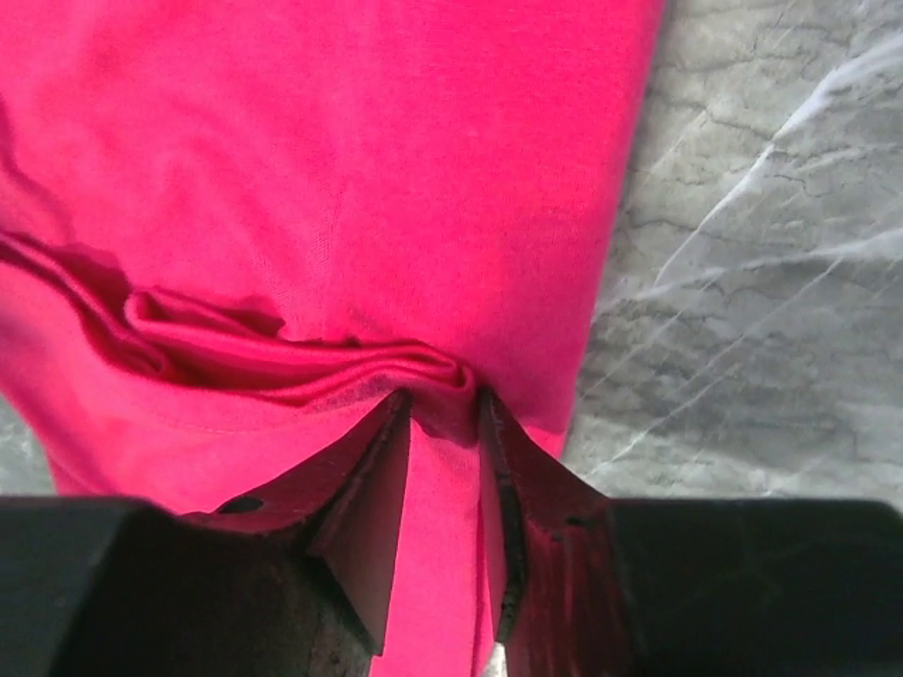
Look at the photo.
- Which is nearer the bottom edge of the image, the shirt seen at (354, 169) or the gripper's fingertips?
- The gripper's fingertips
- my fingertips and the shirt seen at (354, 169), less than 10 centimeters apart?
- Yes
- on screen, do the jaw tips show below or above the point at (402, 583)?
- Above
